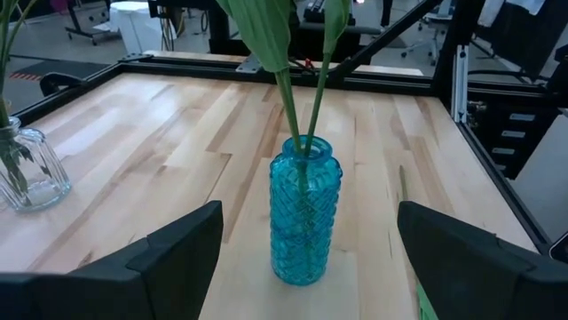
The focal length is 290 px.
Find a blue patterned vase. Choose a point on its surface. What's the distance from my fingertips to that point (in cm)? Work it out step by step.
Where the fingertips would meet: at (313, 213), depth ≈ 11.0 cm
Blue patterned vase: at (304, 177), depth ≈ 19.9 cm
Ahead = object depth - fingertip depth = 19.9 - 11.0 = 8.9 cm
Right of the fingertips ≈ 0.3 cm
Down from the fingertips ≈ -0.9 cm
Total distance = √(ahead² + right² + down²) = √(8.9² + 0.3² + (-0.9)²) = 9.0 cm
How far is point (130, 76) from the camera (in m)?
0.661
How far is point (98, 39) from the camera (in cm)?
388.7
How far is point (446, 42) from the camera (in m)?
0.558
